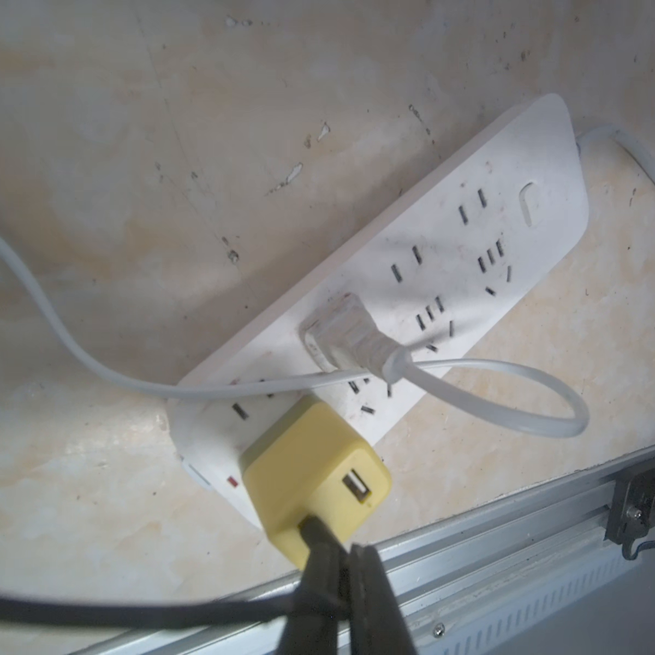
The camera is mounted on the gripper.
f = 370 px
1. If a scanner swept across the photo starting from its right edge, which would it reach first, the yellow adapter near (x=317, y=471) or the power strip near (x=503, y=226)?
The power strip
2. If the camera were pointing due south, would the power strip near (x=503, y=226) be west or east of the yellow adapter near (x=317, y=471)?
West
